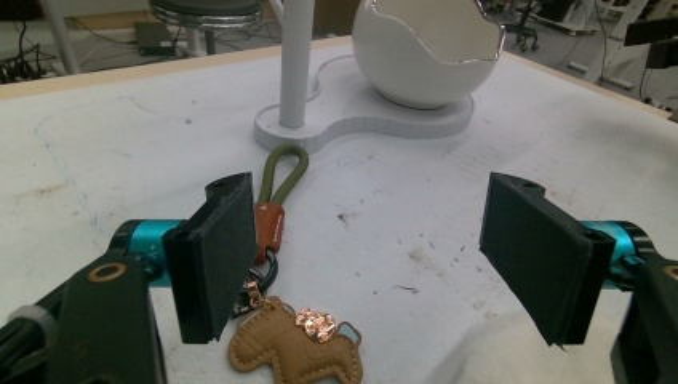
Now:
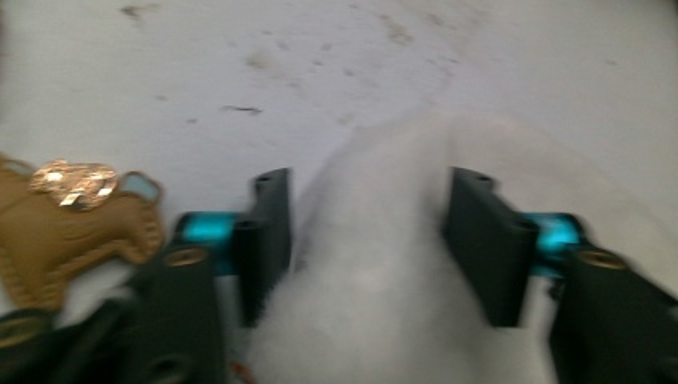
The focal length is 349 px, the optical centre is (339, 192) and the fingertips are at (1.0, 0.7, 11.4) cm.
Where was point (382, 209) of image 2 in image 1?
out of view
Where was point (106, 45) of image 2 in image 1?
[328, 237]
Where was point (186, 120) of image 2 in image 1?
[371, 291]
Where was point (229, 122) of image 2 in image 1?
[398, 296]
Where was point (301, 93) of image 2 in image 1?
[445, 281]
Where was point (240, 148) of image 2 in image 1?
[405, 316]
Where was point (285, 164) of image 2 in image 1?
[435, 332]
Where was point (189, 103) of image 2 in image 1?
[373, 280]
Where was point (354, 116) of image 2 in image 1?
[484, 303]
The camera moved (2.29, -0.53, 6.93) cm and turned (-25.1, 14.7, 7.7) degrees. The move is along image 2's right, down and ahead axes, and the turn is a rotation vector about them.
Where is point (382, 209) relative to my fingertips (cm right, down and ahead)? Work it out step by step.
Match in image 1: out of view, so can't triangulate
Depth by eye ~ 12.4 cm
Right of the camera = (x - centre x) * depth / focal length = (382 - 339) * 12.4 / 349 = 1.5 cm
Down from the camera = (y - centre y) * depth / focal length = (209 - 192) * 12.4 / 349 = 0.6 cm
From the fingertips = (right, down, depth) - fingertips = (1.5, 0.6, 12.4) - (1.0, 0.7, 11.4) = (0.5, -0.1, 1.0) cm
Between the fingers? maybe
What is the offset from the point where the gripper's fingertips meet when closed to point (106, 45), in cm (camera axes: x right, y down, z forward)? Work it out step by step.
Match in image 1: (328, 237)
Lens distortion: small
Corrected for the turn = (328, 237) rotated by (25.1, -14.7, -7.7) degrees = (228, 86)
Shift in x = 228 - 106 = 122 px
Pixels from centre = 228 - 339 = -111 px
Depth = (focal length * move right - pixels from centre * move ahead) / shift = (349 * 2.29 - (-111) * 6.93) / 122 = (799.21 - (-769.23)) / 122 = 1568.44 / 122 = 12.9 cm
Right of the camera = (x - centre x) * depth / focal length = (106 - 339) * 12.9 / 349 = -8.6 cm
Down from the camera = (y - centre y) * depth / focal length = (45 - 192) * 12.9 / 349 = -5.4 cm
From the fingertips = (right, down, depth) - fingertips = (-8.6, -5.4, 12.9) - (1.0, 0.7, 11.4) = (-9.6, -6.1, 1.5) cm
Between the fingers? no
